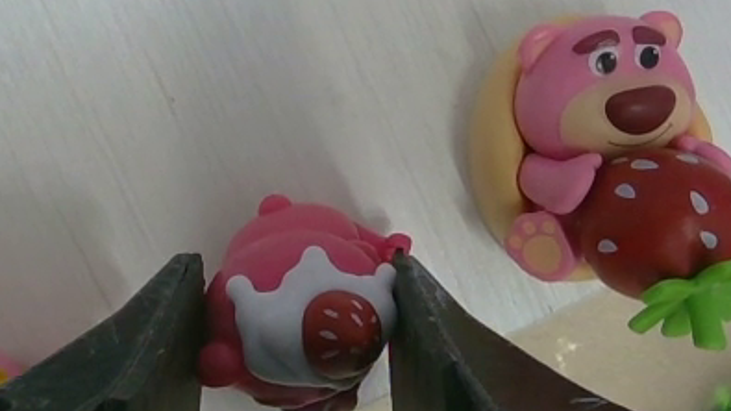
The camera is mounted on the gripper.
the small pink toy seen at (298, 298) real width: 3.2 cm
measured depth of the pink bear toy seen at (604, 93): 14.4 cm
